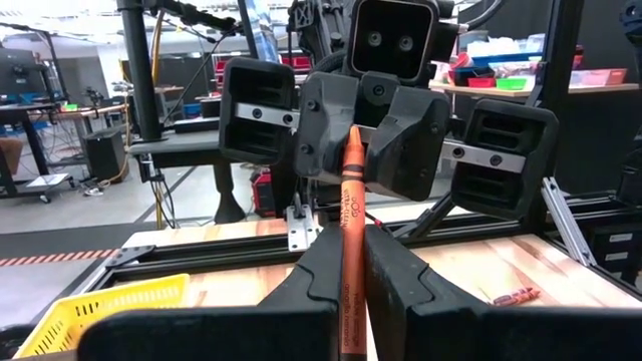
### What depth would a depth sensor at the camera report for the spot at pixel x=404, y=209, in m?
0.697

### Of the orange wax crayon located at x=352, y=241 and the spot at pixel x=584, y=230, which one is farther from the camera?
spot at pixel x=584, y=230

### What's the range from the camera to the spot at pixel x=70, y=52, in m?
4.212

### Quick one: depth of the spot at pixel x=400, y=273, in m?
0.071

### Is the gap between the camera and the spot at pixel x=415, y=289 smaller than 0.03m?
No.

### camera to the spot at pixel x=399, y=165 longer than camera to the spot at pixel x=447, y=308?
Yes.

### How much is the distance from the spot at pixel x=447, y=308 to the orange wax crayon located at x=352, y=241, in m?
0.042

